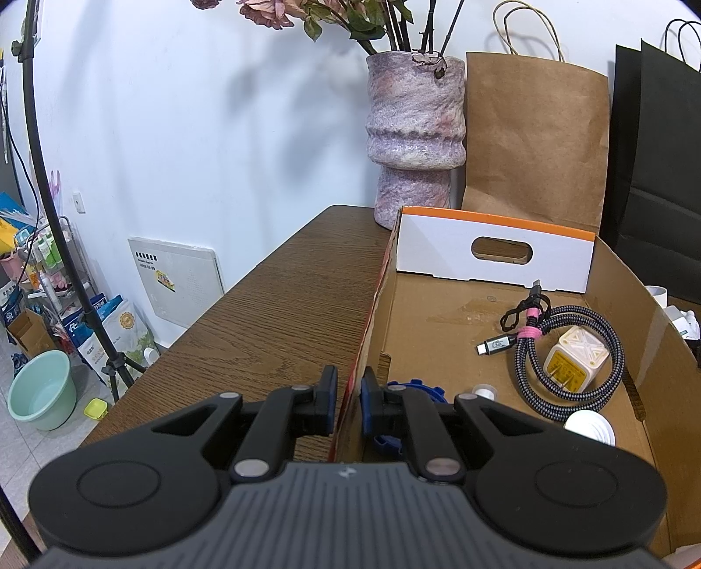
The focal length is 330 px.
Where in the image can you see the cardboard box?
(372,324)

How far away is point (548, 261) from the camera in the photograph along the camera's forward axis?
0.30 meters

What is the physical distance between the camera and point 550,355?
21.2cm

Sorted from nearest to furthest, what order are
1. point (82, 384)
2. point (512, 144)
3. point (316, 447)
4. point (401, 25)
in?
1. point (316, 447)
2. point (401, 25)
3. point (512, 144)
4. point (82, 384)

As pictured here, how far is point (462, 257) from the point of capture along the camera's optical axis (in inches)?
12.88

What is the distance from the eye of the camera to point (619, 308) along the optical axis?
0.761 ft

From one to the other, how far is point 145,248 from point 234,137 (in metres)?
0.54

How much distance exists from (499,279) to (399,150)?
0.629 feet

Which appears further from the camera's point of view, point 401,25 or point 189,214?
point 189,214

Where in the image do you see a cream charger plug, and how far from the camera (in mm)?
(575, 366), 190 mm

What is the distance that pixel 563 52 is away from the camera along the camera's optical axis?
300 millimetres

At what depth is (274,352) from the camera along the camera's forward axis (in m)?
0.27

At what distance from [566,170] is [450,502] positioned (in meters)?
0.45

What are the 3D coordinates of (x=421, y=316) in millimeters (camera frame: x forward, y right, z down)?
(294, 66, 21)

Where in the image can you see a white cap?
(589, 429)

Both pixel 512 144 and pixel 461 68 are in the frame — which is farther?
pixel 512 144

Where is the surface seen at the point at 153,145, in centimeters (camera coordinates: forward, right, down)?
(67.2, -50.4, -37.8)

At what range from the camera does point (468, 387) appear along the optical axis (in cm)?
22.4

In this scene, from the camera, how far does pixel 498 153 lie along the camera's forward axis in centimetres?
38.4

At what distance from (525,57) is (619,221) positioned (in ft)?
0.82
